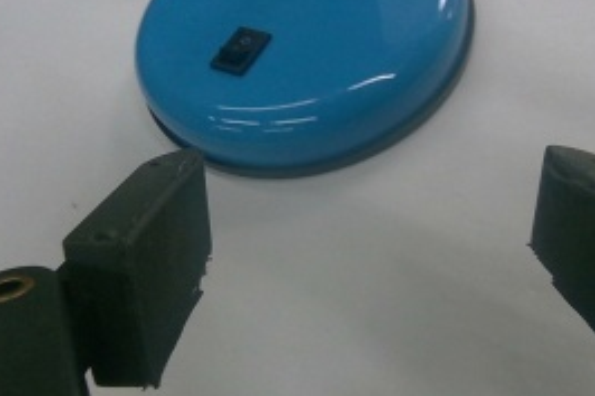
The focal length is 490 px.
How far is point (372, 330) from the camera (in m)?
0.144
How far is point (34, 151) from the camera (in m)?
0.213
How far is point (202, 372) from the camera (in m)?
0.148
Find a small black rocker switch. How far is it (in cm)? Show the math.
Pixel: (240, 48)
Edge pixels: (223, 71), (258, 29)
Size in the image = sqrt((258 - 223)^2 + (71 - 29)^2) = 55 px
Physical size: about 2.1 cm
Distance from the camera = focal length * physical size / size in the image = 490 * 2.1 / 55 = 18.7 cm
